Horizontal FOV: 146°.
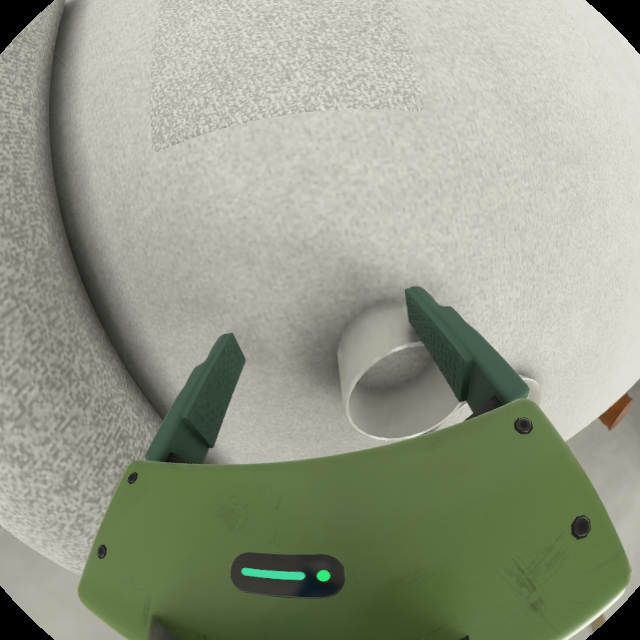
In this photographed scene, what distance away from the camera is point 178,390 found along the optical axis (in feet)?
0.72

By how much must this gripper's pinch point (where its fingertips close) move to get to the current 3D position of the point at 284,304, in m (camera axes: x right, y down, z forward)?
(-0.026, -0.016, 0.034)

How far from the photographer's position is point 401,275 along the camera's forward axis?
171mm

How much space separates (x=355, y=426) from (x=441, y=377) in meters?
0.08

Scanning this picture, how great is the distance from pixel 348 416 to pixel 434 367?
94 millimetres

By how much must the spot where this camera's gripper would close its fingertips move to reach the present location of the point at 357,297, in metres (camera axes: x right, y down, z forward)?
(0.027, -0.020, 0.033)

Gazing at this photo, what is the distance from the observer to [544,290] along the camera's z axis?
175 millimetres

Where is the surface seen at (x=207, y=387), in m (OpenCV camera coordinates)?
(-0.052, 0.031, 0.106)

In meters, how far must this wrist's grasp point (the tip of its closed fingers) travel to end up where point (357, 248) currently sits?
0.06

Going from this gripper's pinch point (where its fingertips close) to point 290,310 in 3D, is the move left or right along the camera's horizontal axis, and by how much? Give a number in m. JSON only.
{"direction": "left", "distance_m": 0.022}

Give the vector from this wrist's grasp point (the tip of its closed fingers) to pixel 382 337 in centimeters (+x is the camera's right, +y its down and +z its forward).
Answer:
(3.7, 0.6, 0.0)

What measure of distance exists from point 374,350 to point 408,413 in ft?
0.28

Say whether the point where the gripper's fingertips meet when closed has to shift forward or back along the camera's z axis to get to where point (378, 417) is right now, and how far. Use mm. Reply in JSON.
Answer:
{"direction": "forward", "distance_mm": 41}

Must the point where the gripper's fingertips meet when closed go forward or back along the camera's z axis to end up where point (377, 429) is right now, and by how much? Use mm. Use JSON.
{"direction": "forward", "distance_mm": 28}

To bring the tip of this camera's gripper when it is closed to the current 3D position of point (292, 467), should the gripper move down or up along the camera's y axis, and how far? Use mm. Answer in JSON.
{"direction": "down", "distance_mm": 25}

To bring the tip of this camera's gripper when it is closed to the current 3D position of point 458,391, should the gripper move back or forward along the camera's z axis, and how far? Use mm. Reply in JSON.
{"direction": "back", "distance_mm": 64}

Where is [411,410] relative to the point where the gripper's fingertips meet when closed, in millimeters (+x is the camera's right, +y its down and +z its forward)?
(76, 71, 43)

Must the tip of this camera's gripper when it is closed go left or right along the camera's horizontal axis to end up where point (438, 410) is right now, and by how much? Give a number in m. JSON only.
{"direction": "right", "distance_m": 0.092}

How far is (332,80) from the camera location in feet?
0.36

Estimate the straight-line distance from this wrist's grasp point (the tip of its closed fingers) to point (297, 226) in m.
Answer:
0.07
